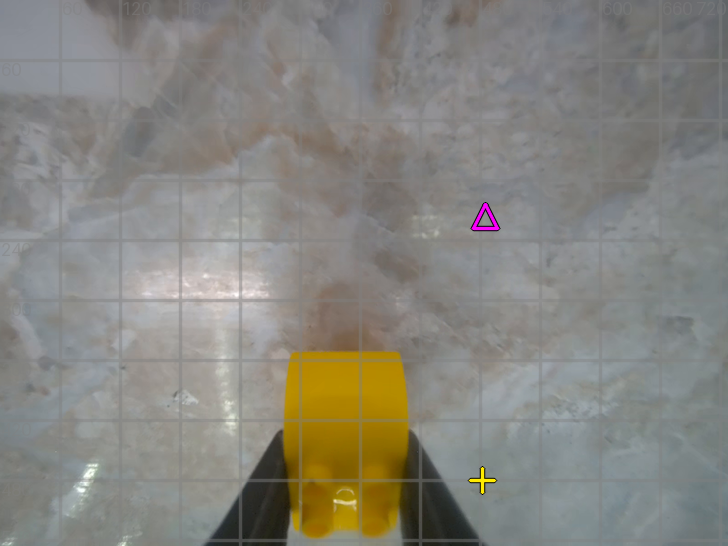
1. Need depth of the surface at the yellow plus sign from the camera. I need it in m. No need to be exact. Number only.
0.15
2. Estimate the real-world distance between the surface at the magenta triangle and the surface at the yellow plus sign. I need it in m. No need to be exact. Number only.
0.12
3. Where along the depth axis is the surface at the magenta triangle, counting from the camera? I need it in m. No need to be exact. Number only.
0.09
